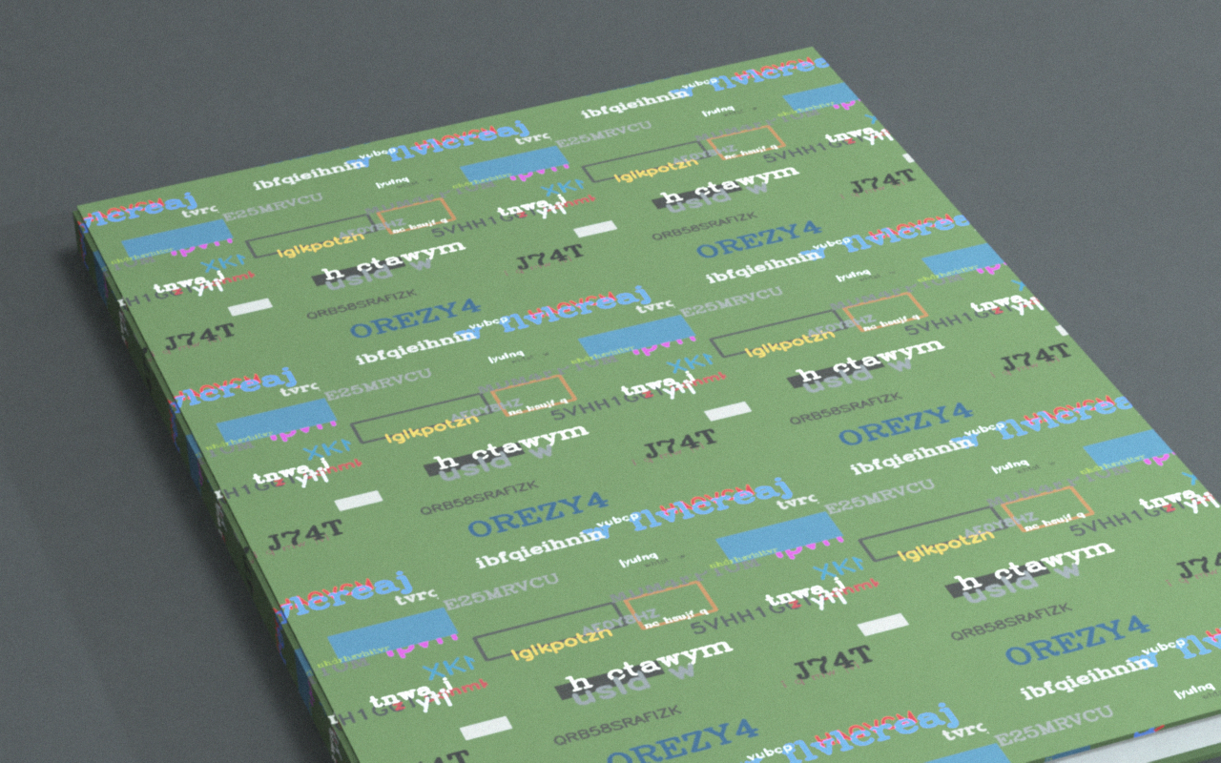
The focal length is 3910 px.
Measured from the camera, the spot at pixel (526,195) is 76.0 centimetres away.
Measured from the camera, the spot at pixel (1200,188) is 77.1 centimetres away.
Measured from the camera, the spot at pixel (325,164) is 77.4 centimetres away.
